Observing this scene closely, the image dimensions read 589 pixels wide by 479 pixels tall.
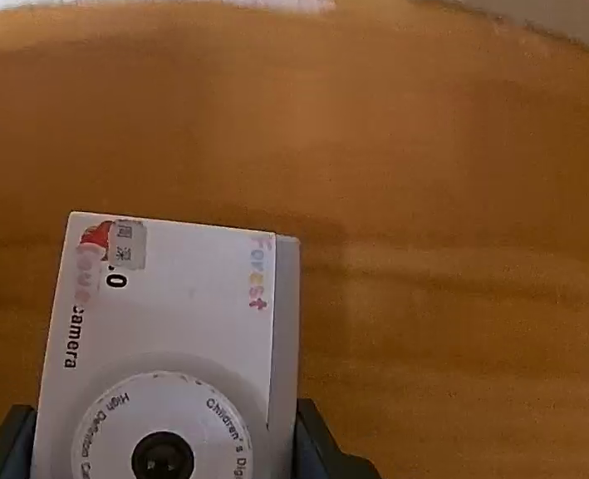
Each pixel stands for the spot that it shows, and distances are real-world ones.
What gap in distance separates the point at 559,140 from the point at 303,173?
0.10 m

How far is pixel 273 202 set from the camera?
145 millimetres

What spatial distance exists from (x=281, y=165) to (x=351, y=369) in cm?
6.1

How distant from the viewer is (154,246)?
0.11 meters

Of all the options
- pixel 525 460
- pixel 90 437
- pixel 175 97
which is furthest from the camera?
pixel 175 97

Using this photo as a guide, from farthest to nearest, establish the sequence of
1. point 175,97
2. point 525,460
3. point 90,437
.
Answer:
point 175,97 → point 525,460 → point 90,437

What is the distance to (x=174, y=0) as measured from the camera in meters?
0.17

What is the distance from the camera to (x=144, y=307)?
0.10 metres

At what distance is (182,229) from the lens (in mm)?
111

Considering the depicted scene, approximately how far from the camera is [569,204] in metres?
0.15

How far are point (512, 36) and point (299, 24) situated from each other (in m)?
0.09

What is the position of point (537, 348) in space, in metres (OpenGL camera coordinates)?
(0.073, -0.029, -0.136)

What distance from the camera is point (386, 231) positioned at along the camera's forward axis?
0.475 ft

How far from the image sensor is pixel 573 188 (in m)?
0.16

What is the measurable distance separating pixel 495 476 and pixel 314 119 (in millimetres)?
116

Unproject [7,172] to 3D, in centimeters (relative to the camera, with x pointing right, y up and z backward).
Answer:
(-8.9, 2.3, -14.2)

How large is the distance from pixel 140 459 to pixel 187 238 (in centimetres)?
4.8

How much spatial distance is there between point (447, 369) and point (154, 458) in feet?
0.27

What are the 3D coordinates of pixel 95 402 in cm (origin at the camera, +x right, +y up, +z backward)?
(-3.7, -3.1, -9.0)

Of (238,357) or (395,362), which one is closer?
(238,357)

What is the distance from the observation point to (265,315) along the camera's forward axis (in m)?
0.11

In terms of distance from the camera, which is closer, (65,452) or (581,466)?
(65,452)

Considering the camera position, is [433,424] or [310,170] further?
[310,170]
